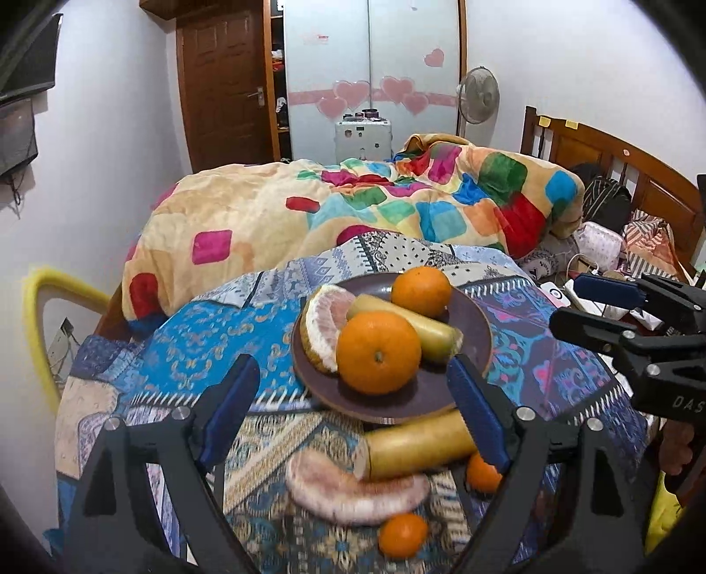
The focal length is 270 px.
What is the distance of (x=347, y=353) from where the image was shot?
0.192 meters

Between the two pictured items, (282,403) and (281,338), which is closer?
(282,403)

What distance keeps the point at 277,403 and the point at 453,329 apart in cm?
16.8

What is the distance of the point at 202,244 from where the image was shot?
0.502 metres

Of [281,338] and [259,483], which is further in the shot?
[281,338]

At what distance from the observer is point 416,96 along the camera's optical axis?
168.3 centimetres

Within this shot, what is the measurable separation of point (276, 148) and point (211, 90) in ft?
3.499

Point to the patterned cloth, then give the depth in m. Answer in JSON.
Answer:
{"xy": [212, 345], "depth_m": 0.269}

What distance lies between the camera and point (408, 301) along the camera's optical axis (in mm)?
260

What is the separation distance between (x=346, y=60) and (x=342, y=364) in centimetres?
208.3

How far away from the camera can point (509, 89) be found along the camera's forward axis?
1236mm

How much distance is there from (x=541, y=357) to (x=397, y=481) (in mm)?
196

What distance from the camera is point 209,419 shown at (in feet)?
0.220

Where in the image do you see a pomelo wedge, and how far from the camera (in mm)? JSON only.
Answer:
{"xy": [324, 324], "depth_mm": 251}

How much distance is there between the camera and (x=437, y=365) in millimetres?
233

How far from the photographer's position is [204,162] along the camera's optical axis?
214.1 centimetres

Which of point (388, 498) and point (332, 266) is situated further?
point (332, 266)

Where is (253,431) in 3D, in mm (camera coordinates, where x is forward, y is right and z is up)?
(193, -85, -123)

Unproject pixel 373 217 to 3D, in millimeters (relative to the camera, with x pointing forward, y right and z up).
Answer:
(576, 43, 146)
